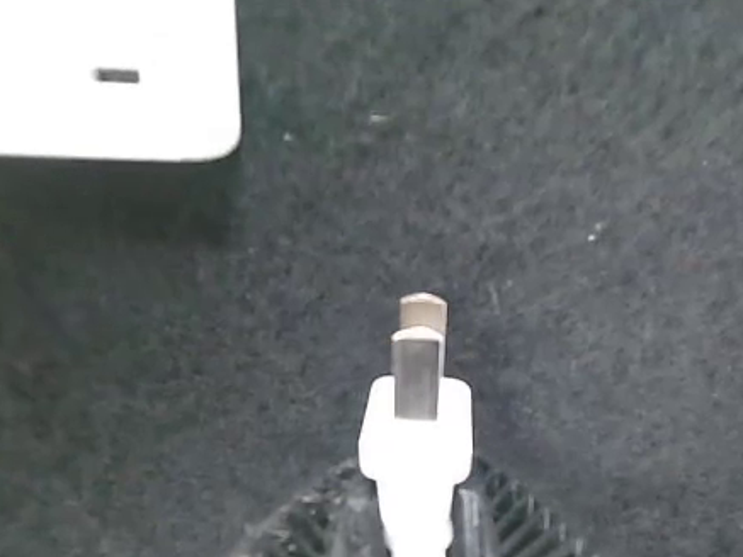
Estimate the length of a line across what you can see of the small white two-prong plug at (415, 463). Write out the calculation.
True size ≈ 1.6 cm
Endpoints: (359, 463), (471, 463)
Size in the image = 471 - 359 = 112 px
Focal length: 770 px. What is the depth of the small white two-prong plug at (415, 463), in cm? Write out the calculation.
Distance = focal length × true size / size in the image = 770 × 1.6 / 112 = 11.0 cm
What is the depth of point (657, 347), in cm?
12.1
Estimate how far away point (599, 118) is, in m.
0.11
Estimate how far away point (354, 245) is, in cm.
11.3
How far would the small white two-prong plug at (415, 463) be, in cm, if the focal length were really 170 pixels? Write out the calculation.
Distance = focal length × true size / size in the image = 170 × 1.6 / 112 = 2.4 cm
